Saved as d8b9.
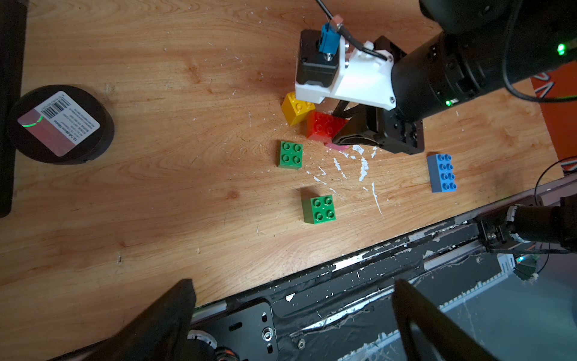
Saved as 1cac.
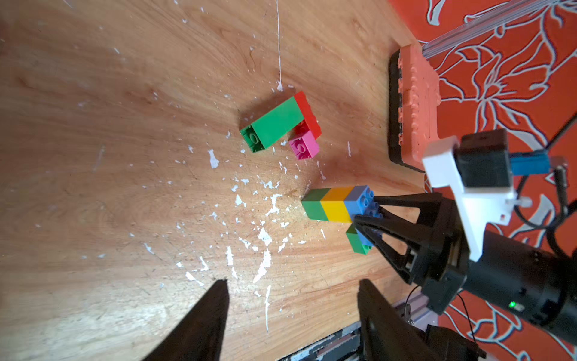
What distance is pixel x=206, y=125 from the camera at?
Looks like 223 mm.
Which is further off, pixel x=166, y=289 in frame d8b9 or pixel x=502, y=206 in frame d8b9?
Pixel x=502, y=206 in frame d8b9, it's more distant.
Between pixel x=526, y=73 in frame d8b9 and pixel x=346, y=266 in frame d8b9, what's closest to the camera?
Pixel x=526, y=73 in frame d8b9 is nearer.
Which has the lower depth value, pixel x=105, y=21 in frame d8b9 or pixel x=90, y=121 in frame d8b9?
The nearer one is pixel x=90, y=121 in frame d8b9.
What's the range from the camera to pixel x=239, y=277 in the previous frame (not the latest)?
It's roughly 256 mm from the lens.
